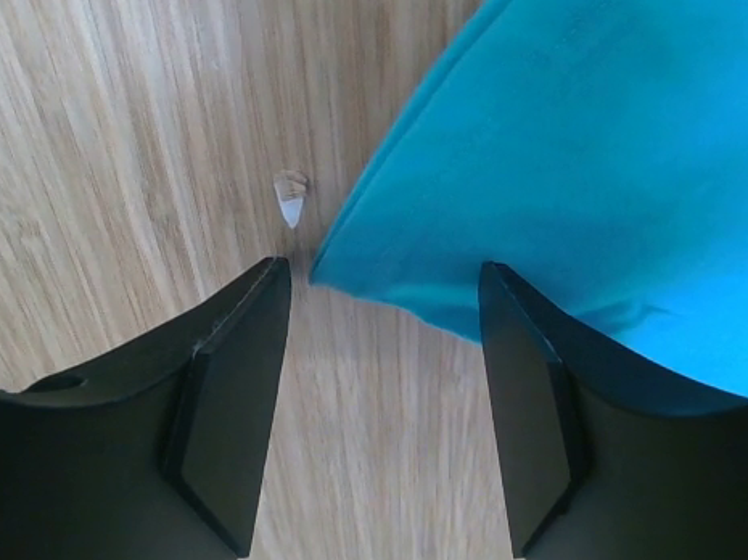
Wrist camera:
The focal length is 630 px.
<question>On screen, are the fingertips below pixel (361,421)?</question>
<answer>No.</answer>
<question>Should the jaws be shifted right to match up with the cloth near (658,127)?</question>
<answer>Yes.</answer>
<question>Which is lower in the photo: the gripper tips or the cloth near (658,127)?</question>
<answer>The gripper tips.</answer>
